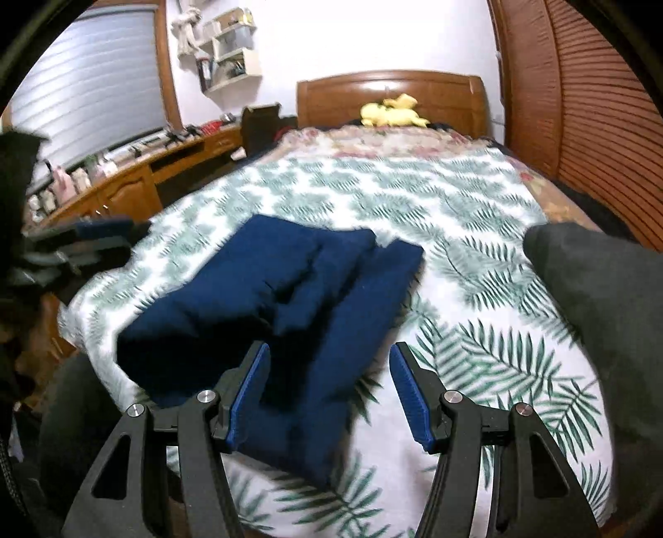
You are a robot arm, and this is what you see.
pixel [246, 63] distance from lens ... 1.49 m
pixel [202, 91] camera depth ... 1.68 m
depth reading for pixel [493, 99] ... 1.25 m
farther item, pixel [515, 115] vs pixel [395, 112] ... Pixel [395, 112]
